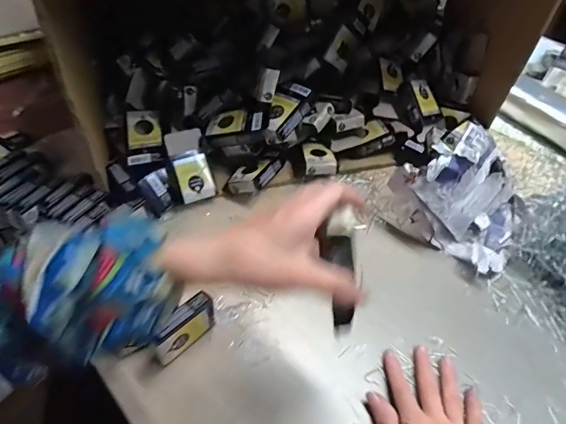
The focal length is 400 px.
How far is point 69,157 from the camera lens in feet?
2.092

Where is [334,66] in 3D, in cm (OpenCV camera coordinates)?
(8.6, -24.5, 67.9)

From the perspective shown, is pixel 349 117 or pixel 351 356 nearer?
pixel 351 356

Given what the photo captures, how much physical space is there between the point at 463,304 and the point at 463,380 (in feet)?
0.335

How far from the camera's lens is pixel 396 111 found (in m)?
0.672

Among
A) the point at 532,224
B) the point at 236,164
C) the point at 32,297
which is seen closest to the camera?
the point at 32,297

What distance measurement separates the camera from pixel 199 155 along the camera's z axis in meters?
0.561

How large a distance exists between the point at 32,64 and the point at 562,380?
103.2 centimetres

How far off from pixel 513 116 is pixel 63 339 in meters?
0.808

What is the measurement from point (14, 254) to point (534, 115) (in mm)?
817

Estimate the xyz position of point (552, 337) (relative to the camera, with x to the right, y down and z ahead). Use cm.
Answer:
(30.9, 14.4, 48.1)

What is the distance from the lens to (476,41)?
661 millimetres

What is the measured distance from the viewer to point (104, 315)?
0.809ft

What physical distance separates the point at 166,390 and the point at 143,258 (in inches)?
8.36

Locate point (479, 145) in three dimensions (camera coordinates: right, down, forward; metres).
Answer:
(0.245, -0.084, 0.515)

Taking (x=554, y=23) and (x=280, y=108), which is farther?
(x=554, y=23)

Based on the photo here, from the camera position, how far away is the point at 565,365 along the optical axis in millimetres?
463

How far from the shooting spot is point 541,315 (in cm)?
49.8

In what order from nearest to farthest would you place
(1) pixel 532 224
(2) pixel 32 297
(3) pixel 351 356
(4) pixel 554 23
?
(2) pixel 32 297 → (3) pixel 351 356 → (1) pixel 532 224 → (4) pixel 554 23

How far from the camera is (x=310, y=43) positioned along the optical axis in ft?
2.192

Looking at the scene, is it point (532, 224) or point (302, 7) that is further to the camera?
point (302, 7)

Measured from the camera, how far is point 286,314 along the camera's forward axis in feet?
1.560

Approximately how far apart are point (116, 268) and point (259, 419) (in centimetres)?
25.7
